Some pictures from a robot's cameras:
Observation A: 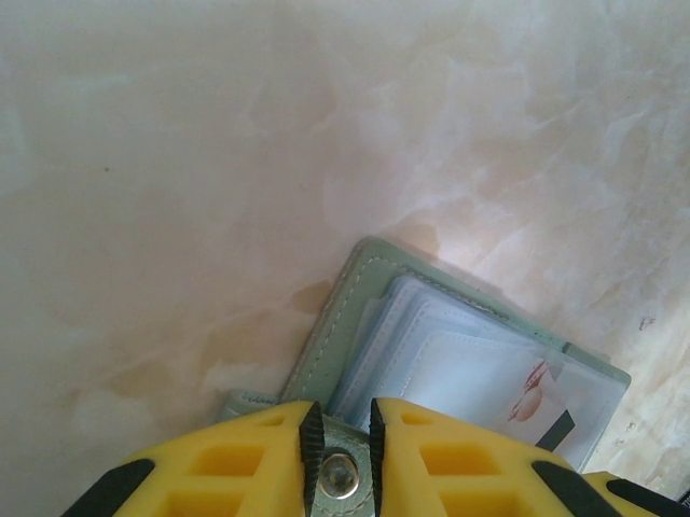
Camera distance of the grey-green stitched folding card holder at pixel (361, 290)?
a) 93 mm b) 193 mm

a)

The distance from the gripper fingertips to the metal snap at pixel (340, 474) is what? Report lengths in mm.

14 mm

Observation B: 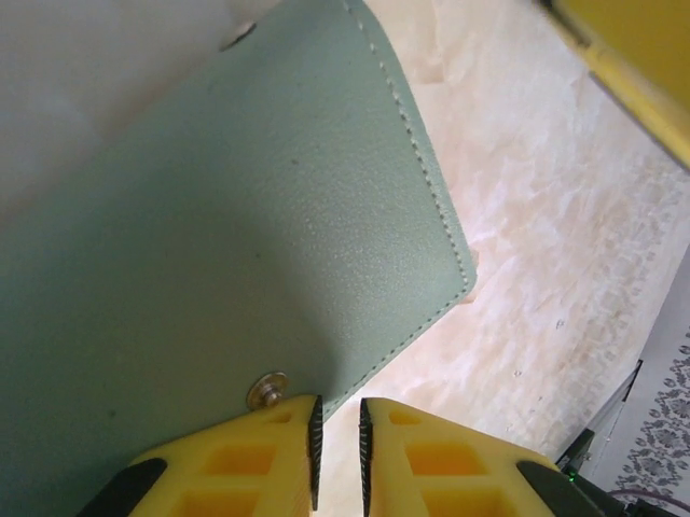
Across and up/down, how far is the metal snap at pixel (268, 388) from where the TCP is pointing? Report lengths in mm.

15 mm left; 13 mm up

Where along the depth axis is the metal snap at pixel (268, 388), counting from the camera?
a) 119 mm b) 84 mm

b)

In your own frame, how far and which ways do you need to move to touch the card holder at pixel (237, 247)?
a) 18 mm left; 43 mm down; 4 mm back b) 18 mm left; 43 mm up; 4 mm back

b)

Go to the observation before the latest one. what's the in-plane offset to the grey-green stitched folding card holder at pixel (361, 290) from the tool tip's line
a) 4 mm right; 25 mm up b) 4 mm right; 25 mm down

a)

